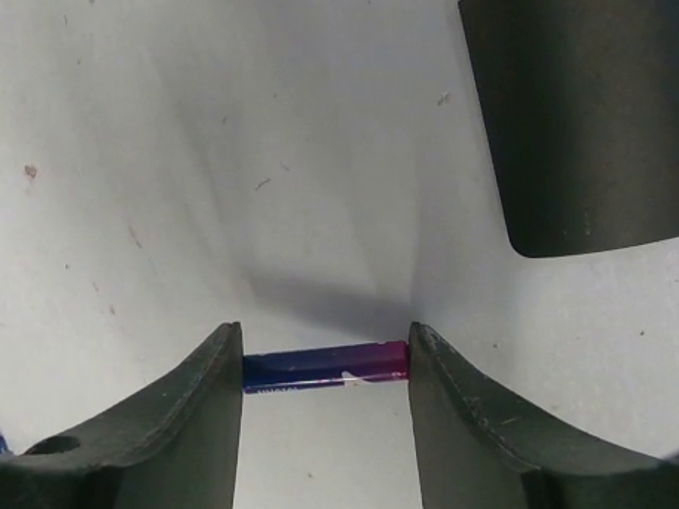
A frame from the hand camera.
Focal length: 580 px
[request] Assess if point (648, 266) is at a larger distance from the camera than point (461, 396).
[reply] Yes
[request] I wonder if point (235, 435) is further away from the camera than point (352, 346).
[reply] No
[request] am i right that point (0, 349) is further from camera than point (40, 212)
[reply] Yes
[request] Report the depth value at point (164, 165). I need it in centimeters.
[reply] Roughly 15.6 centimeters
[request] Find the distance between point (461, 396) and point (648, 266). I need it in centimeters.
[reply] Roughly 6.1 centimeters
